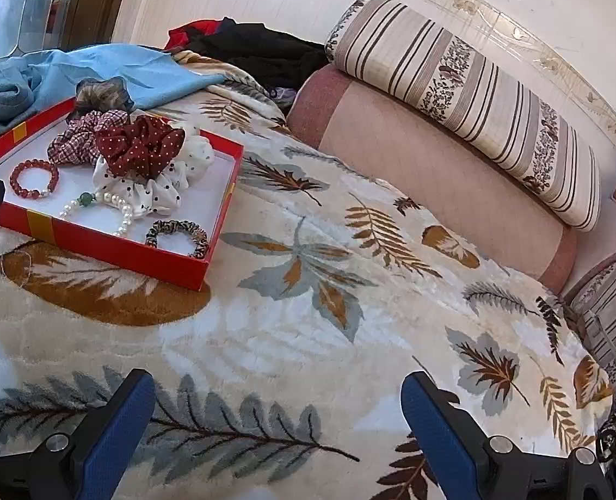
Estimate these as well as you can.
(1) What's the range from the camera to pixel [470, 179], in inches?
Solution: Roughly 26.1 in from the viewpoint.
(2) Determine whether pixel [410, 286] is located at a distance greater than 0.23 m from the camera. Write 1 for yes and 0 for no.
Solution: 1
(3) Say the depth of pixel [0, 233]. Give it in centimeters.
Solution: It's roughly 18.3 cm from the lens.
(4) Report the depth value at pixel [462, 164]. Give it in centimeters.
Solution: That's 66.0 cm.
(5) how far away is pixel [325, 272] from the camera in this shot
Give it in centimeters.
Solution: The depth is 34.6 cm.
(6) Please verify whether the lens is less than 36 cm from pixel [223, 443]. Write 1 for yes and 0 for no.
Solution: 1
